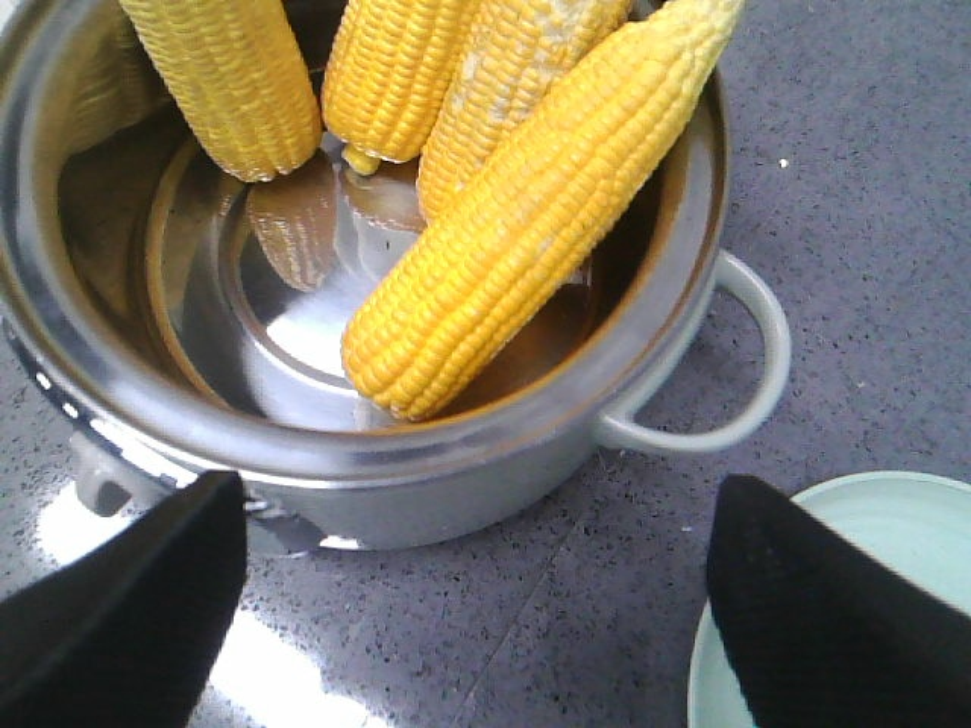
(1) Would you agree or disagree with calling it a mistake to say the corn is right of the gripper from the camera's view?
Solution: agree
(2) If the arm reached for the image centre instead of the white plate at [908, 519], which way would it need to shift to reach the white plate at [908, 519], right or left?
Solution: right
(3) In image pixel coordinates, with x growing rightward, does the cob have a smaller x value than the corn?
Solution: no
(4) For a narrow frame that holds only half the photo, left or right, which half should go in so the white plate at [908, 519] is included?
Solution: right
